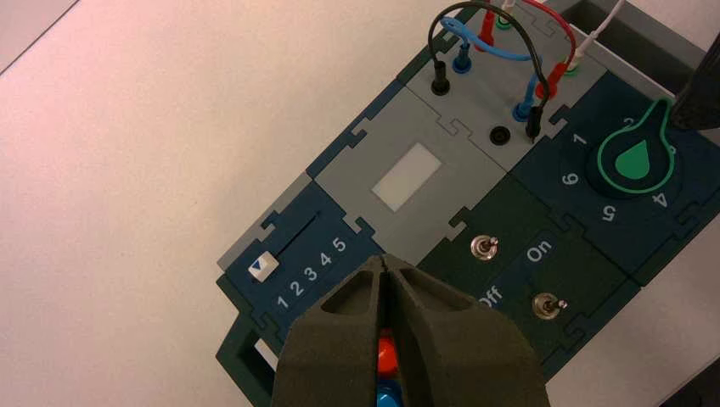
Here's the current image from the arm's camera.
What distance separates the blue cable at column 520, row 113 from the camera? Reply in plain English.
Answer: Roughly 0.26 m.
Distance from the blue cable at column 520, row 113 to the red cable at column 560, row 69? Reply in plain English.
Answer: I'd say 0.04 m.
